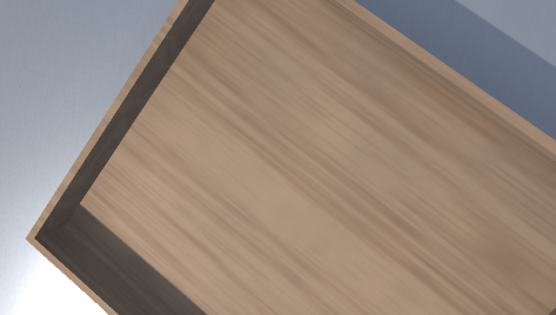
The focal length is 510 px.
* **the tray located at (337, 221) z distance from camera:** 33.5 cm.
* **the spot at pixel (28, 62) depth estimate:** 36.6 cm.
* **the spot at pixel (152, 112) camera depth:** 35.0 cm.
